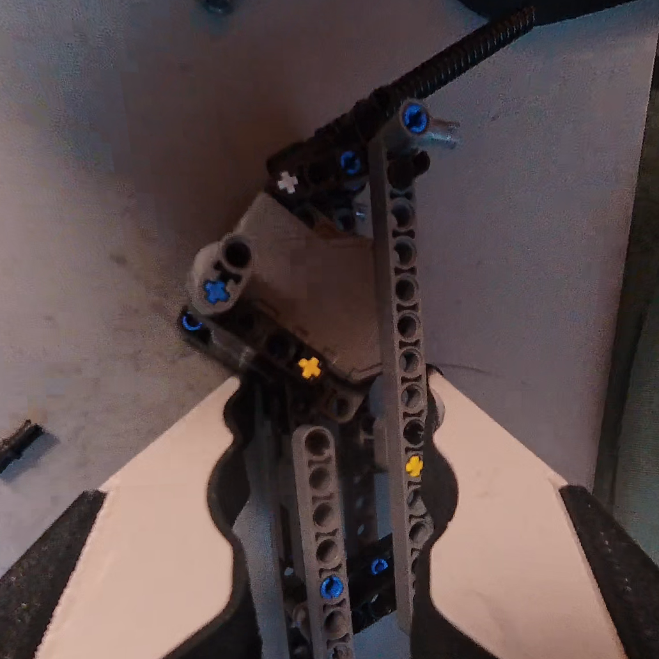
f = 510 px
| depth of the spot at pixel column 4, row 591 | 69 mm |
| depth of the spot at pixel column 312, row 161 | 123 mm |
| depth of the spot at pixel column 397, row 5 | 178 mm |
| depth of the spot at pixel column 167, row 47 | 147 mm |
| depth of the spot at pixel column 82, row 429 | 135 mm |
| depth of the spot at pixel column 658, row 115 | 253 mm |
